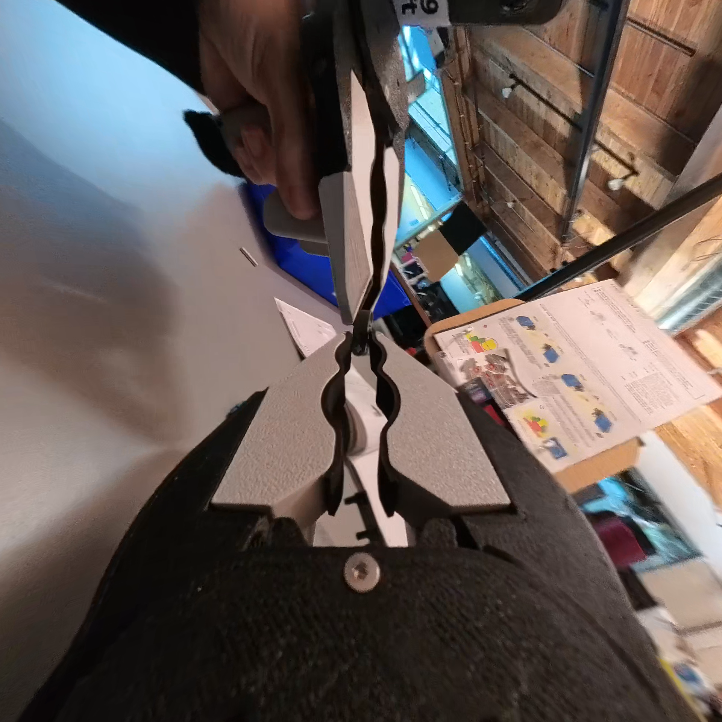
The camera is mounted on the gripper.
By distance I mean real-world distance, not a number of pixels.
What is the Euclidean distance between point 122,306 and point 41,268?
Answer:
3.3 centimetres
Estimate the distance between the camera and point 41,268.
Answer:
14.0 centimetres
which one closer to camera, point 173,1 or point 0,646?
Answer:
point 0,646
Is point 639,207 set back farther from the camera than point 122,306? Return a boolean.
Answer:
true
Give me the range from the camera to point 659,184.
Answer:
319.0 centimetres
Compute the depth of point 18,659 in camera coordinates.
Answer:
8.1 centimetres
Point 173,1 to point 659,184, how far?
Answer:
475.6 centimetres
